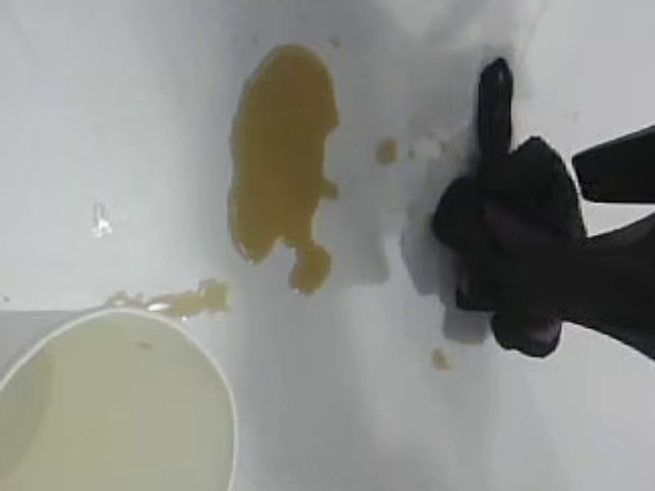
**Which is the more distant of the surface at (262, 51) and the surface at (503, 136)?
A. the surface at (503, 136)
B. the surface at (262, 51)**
A.

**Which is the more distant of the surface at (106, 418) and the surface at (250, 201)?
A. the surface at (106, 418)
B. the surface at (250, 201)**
B.

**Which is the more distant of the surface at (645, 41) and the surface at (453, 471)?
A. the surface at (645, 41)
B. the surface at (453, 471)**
A.

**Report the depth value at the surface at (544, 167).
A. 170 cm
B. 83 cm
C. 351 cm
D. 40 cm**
D.

